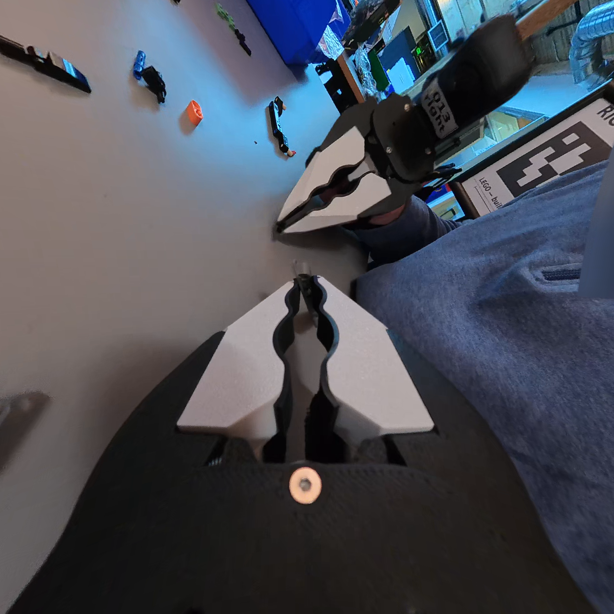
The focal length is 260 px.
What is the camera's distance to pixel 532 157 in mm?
566

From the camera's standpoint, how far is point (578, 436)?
5.69 inches

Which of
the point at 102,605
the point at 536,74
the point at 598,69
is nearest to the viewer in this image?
the point at 102,605

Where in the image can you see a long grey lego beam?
[308, 299]

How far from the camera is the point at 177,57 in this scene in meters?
0.208

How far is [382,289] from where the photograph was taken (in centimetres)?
27.9

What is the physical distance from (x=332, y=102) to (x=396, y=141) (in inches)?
19.76

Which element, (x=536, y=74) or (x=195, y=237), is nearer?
(x=195, y=237)

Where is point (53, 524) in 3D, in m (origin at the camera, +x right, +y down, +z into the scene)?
(-0.077, 0.066, 0.079)

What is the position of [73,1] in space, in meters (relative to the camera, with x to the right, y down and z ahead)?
(-0.136, -0.179, 0.150)

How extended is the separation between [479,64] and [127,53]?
0.732ft

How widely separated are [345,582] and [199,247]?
160 mm

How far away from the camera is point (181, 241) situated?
15.0cm

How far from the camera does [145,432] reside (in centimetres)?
6.2

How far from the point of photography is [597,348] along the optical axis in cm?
15.8

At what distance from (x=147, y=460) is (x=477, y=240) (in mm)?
311

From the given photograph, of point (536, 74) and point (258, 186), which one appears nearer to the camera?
point (258, 186)

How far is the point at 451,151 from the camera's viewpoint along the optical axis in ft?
4.983
